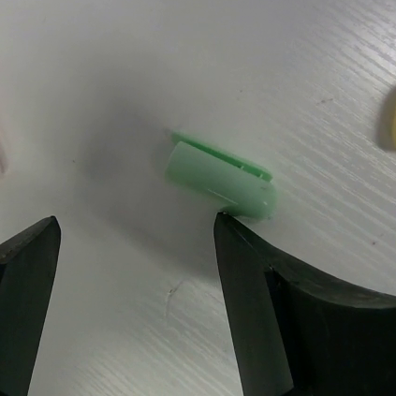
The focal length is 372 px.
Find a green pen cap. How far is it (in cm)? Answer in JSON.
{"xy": [223, 178], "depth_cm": 14.3}
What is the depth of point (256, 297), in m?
0.09
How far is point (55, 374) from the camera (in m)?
0.19
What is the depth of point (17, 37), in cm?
15.9
